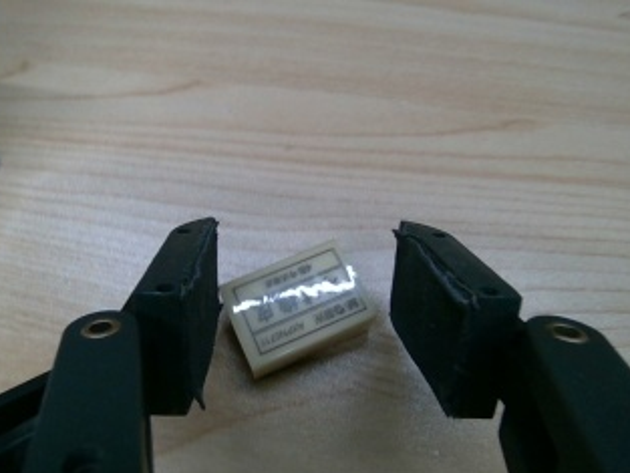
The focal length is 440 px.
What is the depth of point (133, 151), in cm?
14.2
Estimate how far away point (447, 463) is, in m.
0.099
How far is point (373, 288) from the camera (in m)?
0.119
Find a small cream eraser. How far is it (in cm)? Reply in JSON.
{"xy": [298, 306], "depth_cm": 10.5}
